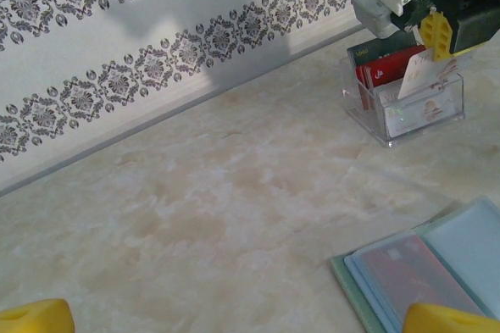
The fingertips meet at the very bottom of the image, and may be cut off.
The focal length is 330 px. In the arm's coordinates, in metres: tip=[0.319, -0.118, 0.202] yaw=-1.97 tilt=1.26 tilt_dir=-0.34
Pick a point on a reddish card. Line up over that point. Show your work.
Reddish card: pixel (405, 274)
Where the gripper would land: below the image
Offset right in the image ≈ 0.108 m
Offset up in the image ≈ 0.105 m
Image right, in the arm's axes = (cos(yaw), sin(yaw)) = (cos(-1.97), sin(-1.97)) = (-0.389, -0.921)
Image up, in the arm's axes = (-sin(yaw), cos(yaw)) = (0.921, -0.389)
Move = offset right · image right + offset up · image up = 0.108 · (-0.389, -0.921) + 0.105 · (0.921, -0.389) = (0.055, -0.140) m
New position = tip + move = (0.319, -0.118) + (0.055, -0.140) = (0.374, -0.258) m
Length of the move = √(0.055² + (-0.140)²) = 0.150 m
Lined up before the move (within 0.02 m)? 0.150 ≥ 0.02, so no
